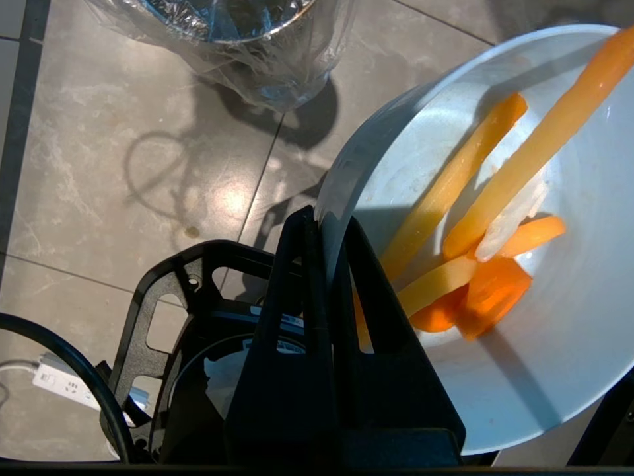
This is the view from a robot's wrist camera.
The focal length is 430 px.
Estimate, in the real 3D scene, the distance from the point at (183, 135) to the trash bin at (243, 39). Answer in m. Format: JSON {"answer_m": 0.323}
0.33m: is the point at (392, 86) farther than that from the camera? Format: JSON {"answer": true}
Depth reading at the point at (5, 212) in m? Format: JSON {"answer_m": 0.664}
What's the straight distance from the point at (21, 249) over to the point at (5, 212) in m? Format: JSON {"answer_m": 0.067}
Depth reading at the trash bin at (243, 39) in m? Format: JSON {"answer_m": 0.377}
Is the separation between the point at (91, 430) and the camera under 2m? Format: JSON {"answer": true}
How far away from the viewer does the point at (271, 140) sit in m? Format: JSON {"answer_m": 0.690}
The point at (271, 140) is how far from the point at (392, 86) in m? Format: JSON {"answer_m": 0.207}
